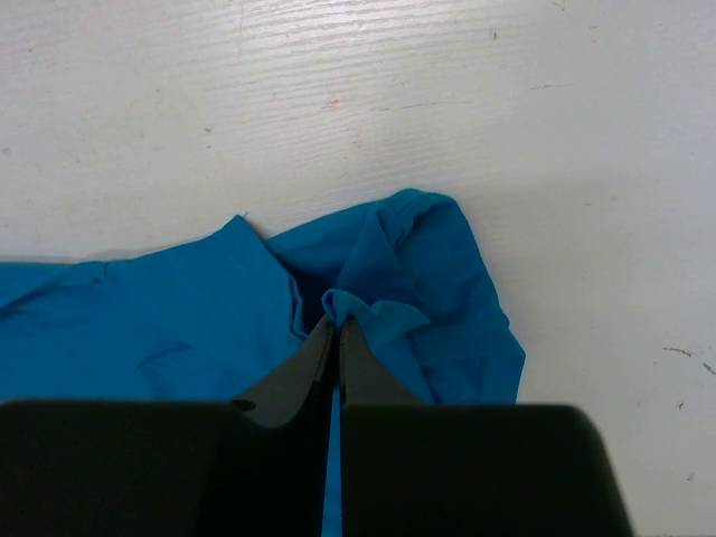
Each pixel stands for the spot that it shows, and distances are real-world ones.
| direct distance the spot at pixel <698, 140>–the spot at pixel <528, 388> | 5.9 in |
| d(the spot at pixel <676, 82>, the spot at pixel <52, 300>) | 13.5 in |
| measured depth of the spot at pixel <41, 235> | 9.8 in |
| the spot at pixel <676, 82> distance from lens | 7.5 in |
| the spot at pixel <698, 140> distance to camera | 7.8 in |
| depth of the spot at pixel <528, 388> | 10.0 in |
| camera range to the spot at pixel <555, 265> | 8.9 in |
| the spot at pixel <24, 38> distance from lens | 8.3 in |
